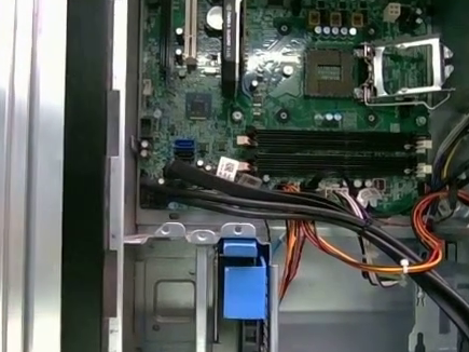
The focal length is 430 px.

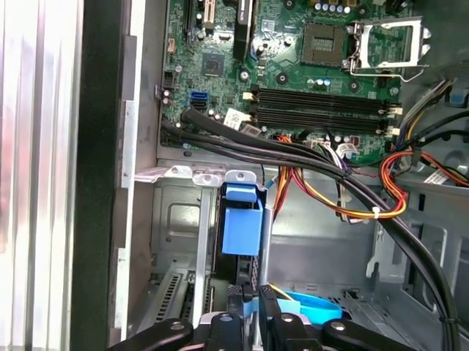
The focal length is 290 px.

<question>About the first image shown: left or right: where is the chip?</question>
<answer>Right.</answer>
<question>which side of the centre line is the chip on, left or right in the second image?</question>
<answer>Right.</answer>
